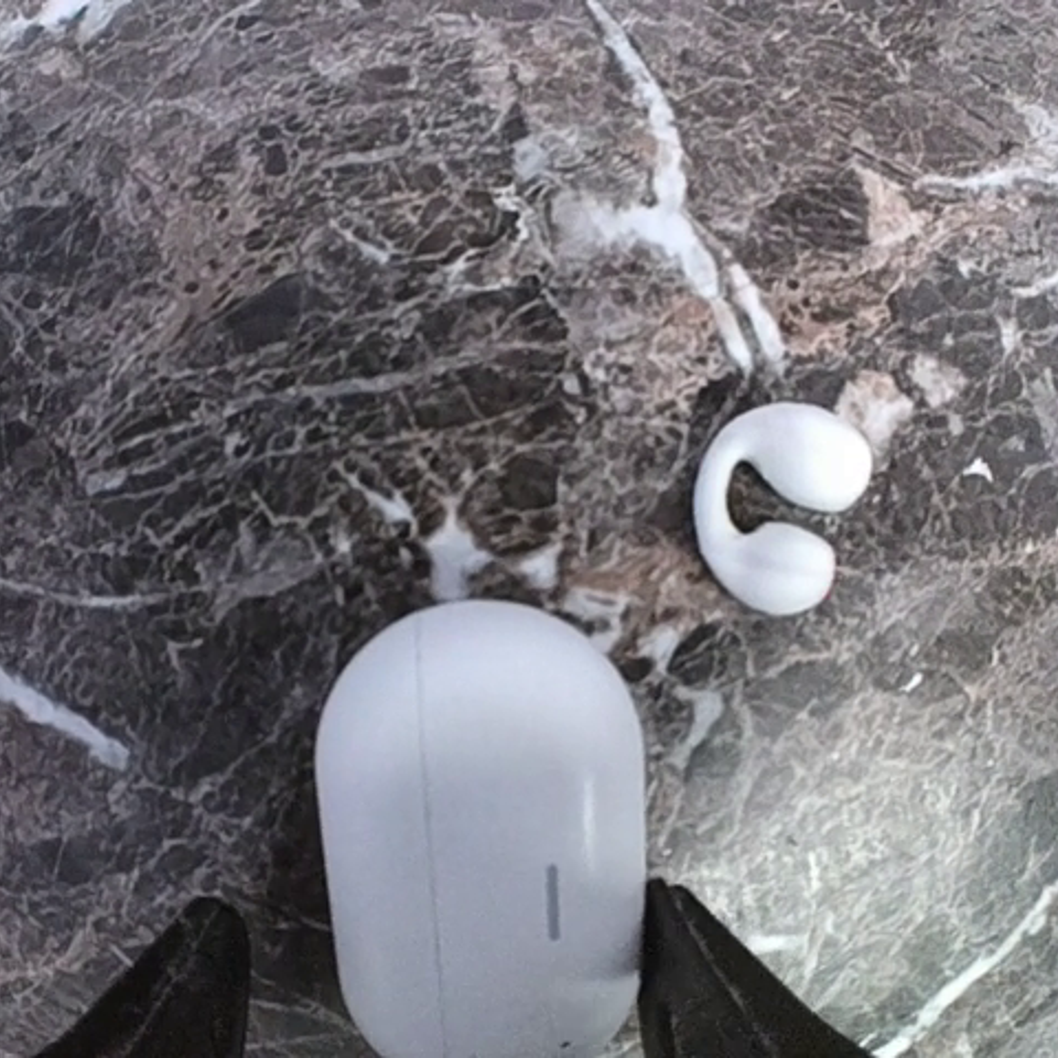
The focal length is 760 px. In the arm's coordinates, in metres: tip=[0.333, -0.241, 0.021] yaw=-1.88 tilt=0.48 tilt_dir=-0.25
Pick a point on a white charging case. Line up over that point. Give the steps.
White charging case: pixel (479, 748)
Where the gripper would land: (443, 933)
Gap right in the picture ≈ 0.005 m
Gap up in the picture ≈ 0.030 m
Picture right, in the arm's axes = (cos(yaw), sin(yaw)) = (cos(-1.88), sin(-1.88)) = (-0.304, -0.953)
Picture up, in the arm's axes = (-sin(yaw), cos(yaw)) = (0.953, -0.304)
Move = gap right × picture right + gap up × picture up = 0.005 × (-0.304, -0.953) + 0.030 × (0.953, -0.304) = (0.027, -0.014) m
Target = tip + move = (0.333, -0.241) + (0.027, -0.014) = (0.360, -0.255) m
Length of the move = √(0.027² + (-0.014)²) = 0.030 m
Lined up already (within 0.02 m)? 0.030 ≥ 0.02, so no
